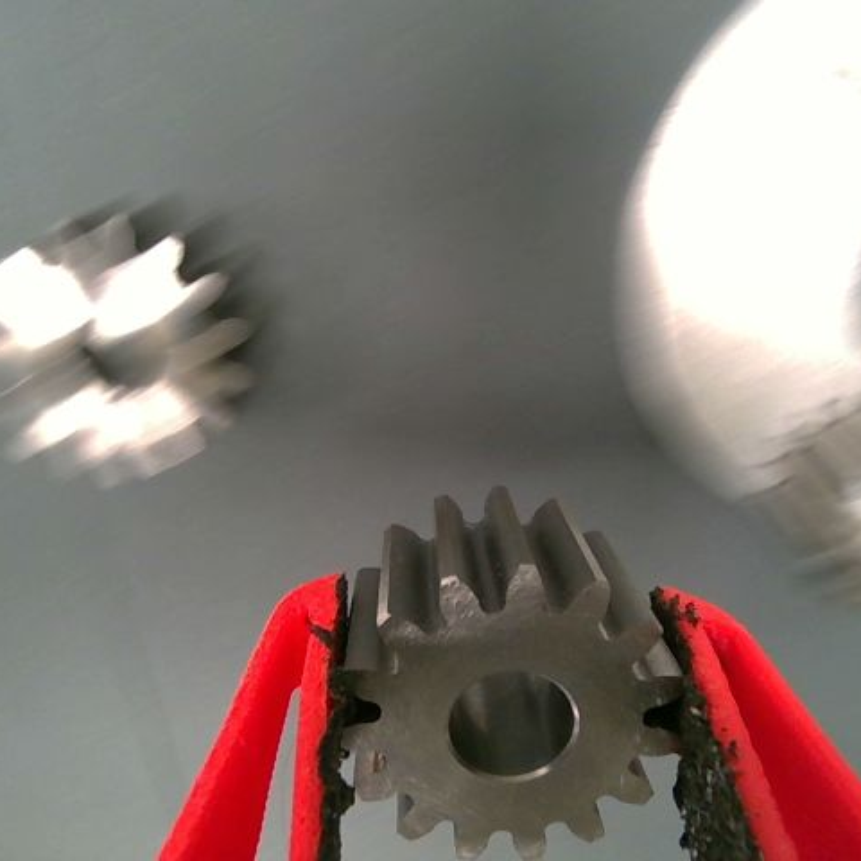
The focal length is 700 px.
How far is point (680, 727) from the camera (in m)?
0.082
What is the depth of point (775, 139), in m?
0.140
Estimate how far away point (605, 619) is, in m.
0.082
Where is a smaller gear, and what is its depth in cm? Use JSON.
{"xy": [501, 705], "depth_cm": 8.9}
